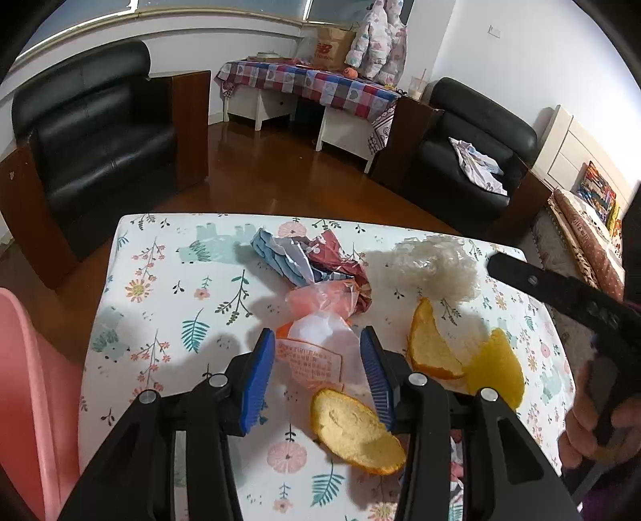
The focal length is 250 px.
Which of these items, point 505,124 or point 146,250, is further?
point 505,124

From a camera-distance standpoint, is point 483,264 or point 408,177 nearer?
point 483,264

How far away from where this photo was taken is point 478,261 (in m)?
0.26

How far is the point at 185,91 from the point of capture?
623 millimetres

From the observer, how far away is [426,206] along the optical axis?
47.77 inches

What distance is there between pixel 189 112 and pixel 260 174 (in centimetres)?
52.2

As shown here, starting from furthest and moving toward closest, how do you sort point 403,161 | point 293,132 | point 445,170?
point 293,132, point 403,161, point 445,170

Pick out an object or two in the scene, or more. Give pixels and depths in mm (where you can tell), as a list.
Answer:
- tabletop (160, 280): 159 mm
- checked-cloth side table (316, 86): 1129 mm
- pink bin (28, 393)
- orange peel (355, 432): 120 mm
- orange-printed plastic wrapper (313, 356): 119 mm

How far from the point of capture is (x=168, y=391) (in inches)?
4.64

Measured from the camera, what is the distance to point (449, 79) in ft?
3.71

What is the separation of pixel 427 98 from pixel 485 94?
45.7 centimetres

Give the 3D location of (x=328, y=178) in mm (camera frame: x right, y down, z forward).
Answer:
(48, -507, 1273)

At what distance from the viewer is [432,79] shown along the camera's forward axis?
1.21 metres

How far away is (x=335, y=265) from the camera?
17.4cm

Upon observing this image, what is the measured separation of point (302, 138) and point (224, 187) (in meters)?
0.83

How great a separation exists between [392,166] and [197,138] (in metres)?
0.97

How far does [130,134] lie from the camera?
635 millimetres

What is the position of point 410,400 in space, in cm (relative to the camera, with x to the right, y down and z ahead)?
(3.0, 4.3, 7.1)
